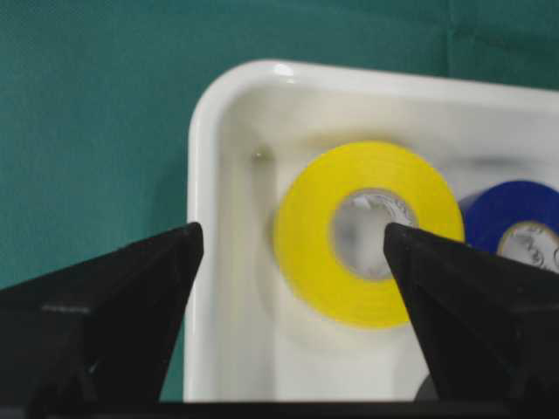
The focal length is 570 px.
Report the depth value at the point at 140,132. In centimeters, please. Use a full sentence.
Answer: The point at 140,132 has a depth from the camera of 23.3 cm.
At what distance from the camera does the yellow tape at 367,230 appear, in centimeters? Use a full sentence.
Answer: From the viewpoint of this photo, the yellow tape at 367,230 is 25.0 cm away.
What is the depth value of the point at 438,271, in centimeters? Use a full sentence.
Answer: In this image, the depth of the point at 438,271 is roughly 11.5 cm.
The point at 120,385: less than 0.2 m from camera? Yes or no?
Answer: Yes.
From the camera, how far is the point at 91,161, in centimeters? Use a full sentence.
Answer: The z-distance from the camera to the point at 91,161 is 22.6 cm.
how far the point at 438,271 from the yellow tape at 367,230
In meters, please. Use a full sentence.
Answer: The straight-line distance between the point at 438,271 and the yellow tape at 367,230 is 0.135 m.
